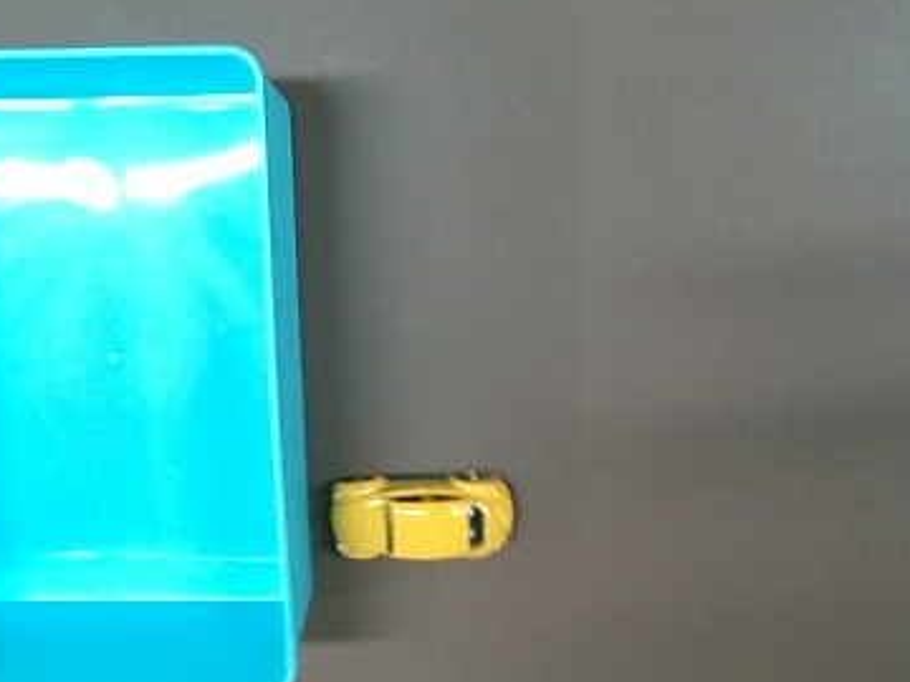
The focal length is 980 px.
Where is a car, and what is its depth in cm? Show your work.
Pixel: (453, 514)
Edges: (332, 522), (513, 512)
Size in pixels = sqrt((513 - 332)^2 + (522 - 512)^2) = 181 px
Real size ≈ 10.6 cm
Depth = focal length * real size / size in pixels = 980 * 10.6 / 181 = 57.4 cm
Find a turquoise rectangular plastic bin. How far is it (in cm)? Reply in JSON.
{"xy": [31, 246], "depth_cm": 56.0}
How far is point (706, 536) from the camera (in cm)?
59.7
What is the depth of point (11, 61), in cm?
45.2
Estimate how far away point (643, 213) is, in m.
0.557
